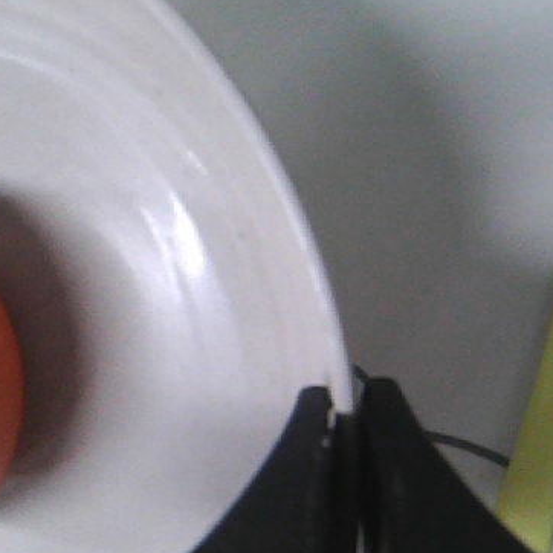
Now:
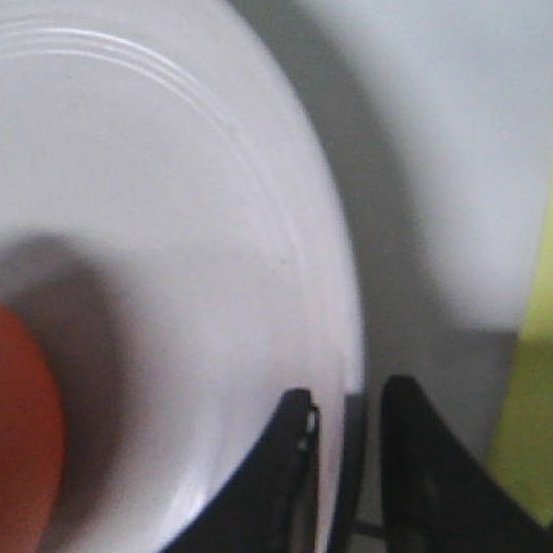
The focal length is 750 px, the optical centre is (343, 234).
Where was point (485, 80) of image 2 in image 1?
[540, 96]
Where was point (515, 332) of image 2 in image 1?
out of view
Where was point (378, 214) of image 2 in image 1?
[450, 196]
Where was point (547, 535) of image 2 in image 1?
on the gripper
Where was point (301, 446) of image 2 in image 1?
on the gripper
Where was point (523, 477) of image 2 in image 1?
out of view
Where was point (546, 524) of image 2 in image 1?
out of view
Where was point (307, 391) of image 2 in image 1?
on the gripper
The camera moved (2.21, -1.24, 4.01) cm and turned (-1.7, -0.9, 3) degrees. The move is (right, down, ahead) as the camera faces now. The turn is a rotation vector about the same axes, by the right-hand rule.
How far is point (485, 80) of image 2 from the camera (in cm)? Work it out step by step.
In image 1: (540, 96)
Lens distortion: small
Without the rotation = (540, 96) rotated by (1.7, 0.9, -3) degrees = (546, 62)
Shift in x = 546 − 485 = 61 px
Pixels from centre = 546 − 343 = 203 px
Depth = (focal length × move right − pixels from centre × move ahead) ÷ shift = (750 × 2.21 − 203 × 4.01) ÷ 61 = (1657.5 − 814.03) ÷ 61 = 843.47 ÷ 61 = 13.8 cm
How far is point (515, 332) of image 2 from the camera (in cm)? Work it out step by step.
In image 1: out of view, so can't triangulate
Depth by eye ≈ 13.2 cm
